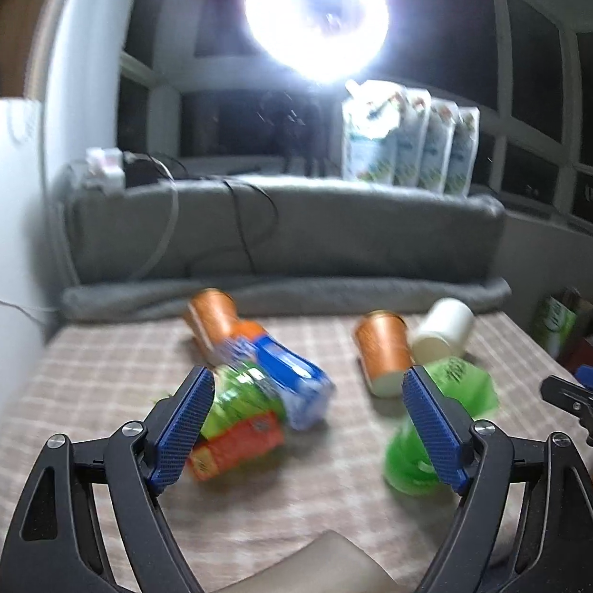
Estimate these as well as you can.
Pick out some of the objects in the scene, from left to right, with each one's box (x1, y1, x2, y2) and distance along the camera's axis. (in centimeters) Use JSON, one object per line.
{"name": "gray cloth", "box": [61, 276, 510, 322], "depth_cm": 43.1}
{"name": "gray cloth", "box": [65, 176, 505, 284], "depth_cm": 43.9}
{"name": "white power adapter", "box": [83, 148, 126, 195], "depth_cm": 33.7}
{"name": "orange paper cup", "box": [184, 289, 239, 359], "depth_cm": 33.7}
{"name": "green plastic bottle", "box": [201, 362, 284, 439], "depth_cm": 21.0}
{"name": "white pouch", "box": [342, 81, 402, 185], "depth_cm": 48.9}
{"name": "orange paper cup", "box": [354, 310, 413, 398], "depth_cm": 32.2}
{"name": "green plastic bottle", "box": [384, 358, 498, 496], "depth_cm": 18.7}
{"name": "white pouch", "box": [394, 88, 431, 187], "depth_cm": 48.0}
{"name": "white paper cup", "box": [410, 298, 475, 365], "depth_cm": 32.3}
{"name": "white pouch", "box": [418, 98, 458, 194], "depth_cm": 49.5}
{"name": "white pouch", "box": [444, 107, 480, 196], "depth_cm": 53.6}

